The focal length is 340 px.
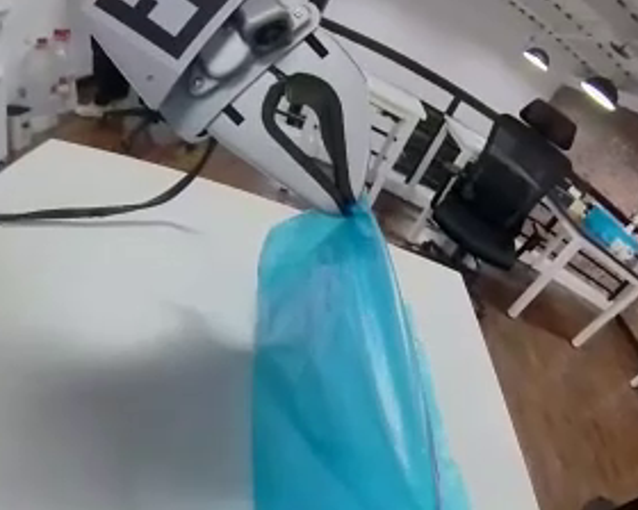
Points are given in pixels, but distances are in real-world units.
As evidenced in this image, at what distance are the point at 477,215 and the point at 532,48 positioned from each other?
5163 mm

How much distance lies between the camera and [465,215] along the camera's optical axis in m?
1.81

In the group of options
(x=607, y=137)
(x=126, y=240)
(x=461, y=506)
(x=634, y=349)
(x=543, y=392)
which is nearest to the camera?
(x=461, y=506)

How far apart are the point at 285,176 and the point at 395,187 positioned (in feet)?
9.23

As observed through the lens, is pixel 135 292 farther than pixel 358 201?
Yes

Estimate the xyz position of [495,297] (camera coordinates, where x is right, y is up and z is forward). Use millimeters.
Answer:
(1238, -255, 2233)

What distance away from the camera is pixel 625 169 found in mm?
3807

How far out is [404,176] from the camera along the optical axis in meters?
2.98

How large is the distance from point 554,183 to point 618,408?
5.537 ft

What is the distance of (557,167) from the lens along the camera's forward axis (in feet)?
5.46

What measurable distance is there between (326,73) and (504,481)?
1.112 ft

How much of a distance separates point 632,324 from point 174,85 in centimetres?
446.2

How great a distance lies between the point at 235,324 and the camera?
293mm

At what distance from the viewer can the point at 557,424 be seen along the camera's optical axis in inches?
53.16

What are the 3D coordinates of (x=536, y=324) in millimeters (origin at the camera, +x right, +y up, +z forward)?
(1567, -442, 2141)

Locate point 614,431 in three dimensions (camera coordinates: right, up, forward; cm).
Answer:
(183.3, -103.4, 142.8)

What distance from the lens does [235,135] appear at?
0.721 feet

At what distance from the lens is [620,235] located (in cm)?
179.9

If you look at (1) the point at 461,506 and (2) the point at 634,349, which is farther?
(2) the point at 634,349

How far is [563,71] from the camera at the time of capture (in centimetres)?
521.3

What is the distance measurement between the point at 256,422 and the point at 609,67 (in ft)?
23.99

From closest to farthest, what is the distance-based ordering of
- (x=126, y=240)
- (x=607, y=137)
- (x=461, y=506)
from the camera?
(x=461, y=506) → (x=126, y=240) → (x=607, y=137)
